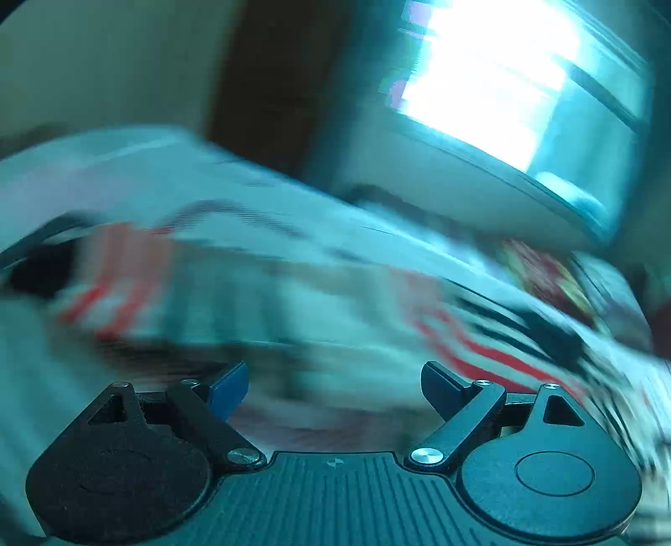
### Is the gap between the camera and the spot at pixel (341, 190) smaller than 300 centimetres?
Yes.

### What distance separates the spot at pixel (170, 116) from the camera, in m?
1.523 metres.

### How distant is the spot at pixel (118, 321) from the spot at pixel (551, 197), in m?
2.176 metres.

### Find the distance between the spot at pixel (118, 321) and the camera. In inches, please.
6.7 inches.

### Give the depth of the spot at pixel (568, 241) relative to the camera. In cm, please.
167.6 centimetres.

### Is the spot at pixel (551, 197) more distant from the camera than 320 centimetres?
No.

